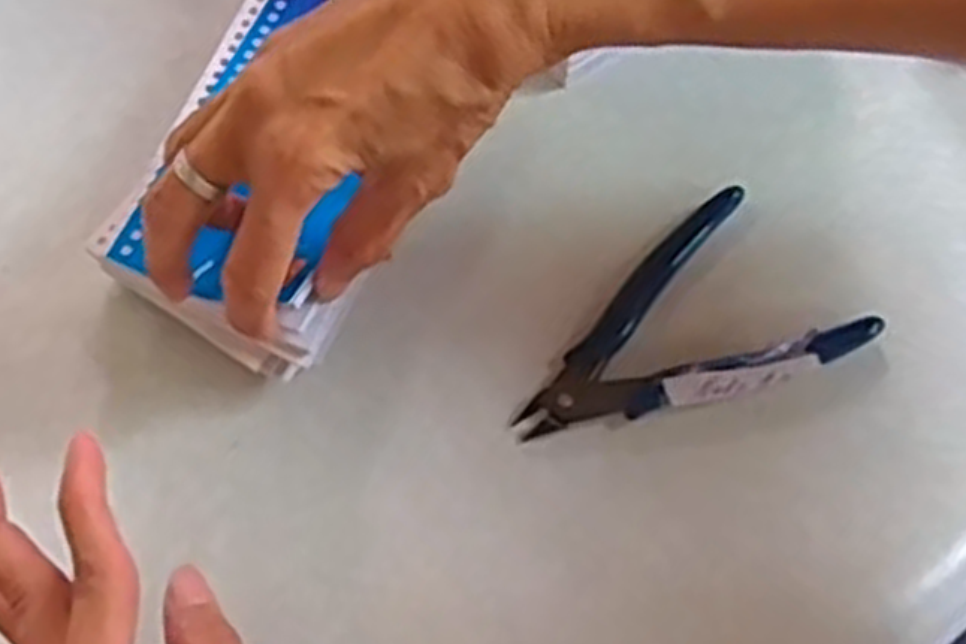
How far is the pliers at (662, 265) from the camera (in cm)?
39.7
